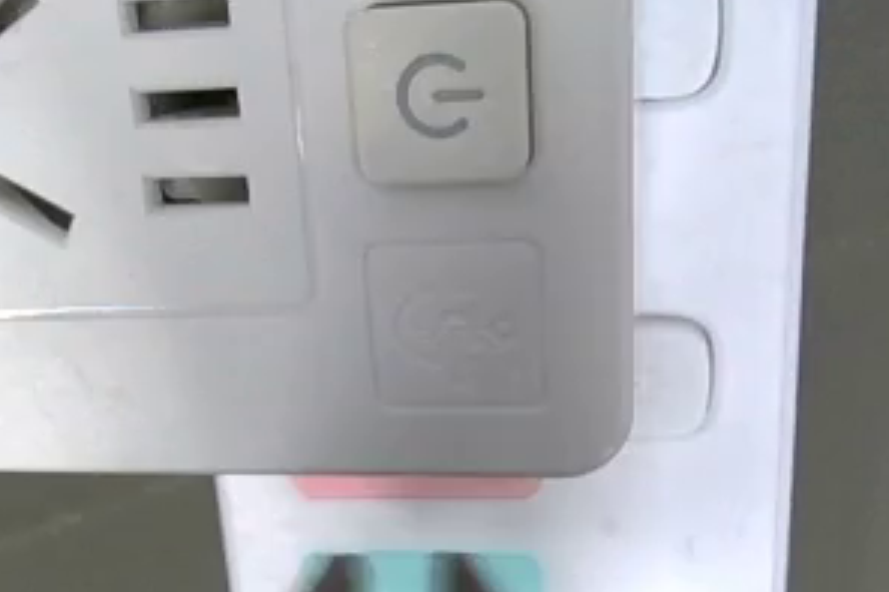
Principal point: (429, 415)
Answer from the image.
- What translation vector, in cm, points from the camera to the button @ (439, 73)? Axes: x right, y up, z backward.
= (0.1, 2.4, -8.3)
